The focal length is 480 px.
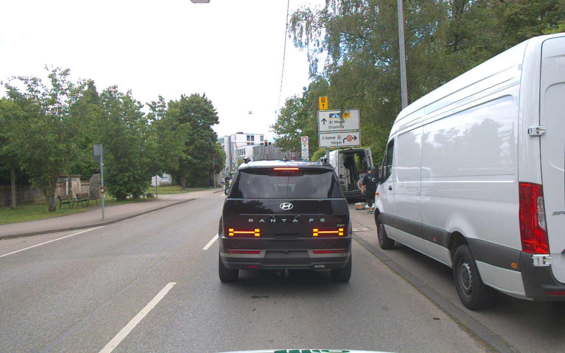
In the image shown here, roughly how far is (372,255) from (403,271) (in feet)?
5.49

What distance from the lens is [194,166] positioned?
58.3 metres

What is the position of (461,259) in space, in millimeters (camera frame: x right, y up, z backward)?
(2072, -974, -5647)

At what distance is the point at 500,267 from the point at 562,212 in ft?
3.12

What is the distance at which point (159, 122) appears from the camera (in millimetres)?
34819

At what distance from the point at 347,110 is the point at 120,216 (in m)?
11.5

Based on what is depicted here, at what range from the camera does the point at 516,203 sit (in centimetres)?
426

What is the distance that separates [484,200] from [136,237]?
10.1m

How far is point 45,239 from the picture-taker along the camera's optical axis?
14133 millimetres

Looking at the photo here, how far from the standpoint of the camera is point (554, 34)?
13.2 ft

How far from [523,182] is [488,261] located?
107cm

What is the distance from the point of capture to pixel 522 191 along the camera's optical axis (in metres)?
4.14

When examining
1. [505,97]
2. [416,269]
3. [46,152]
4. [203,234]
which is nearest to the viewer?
[505,97]

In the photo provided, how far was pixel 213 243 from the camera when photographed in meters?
10.8

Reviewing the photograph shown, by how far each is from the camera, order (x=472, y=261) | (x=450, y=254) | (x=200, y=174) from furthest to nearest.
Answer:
(x=200, y=174)
(x=450, y=254)
(x=472, y=261)

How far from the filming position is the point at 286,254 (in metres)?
6.12

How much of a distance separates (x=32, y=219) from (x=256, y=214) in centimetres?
1676

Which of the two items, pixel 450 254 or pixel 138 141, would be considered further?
pixel 138 141

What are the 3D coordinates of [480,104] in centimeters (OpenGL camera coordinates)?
(207, 71, -509)

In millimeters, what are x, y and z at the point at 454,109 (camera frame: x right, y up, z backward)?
(2021, 734, -5727)

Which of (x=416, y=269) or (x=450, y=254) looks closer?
(x=450, y=254)

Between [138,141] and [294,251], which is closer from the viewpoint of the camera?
[294,251]

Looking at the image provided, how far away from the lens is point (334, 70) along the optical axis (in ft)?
83.3
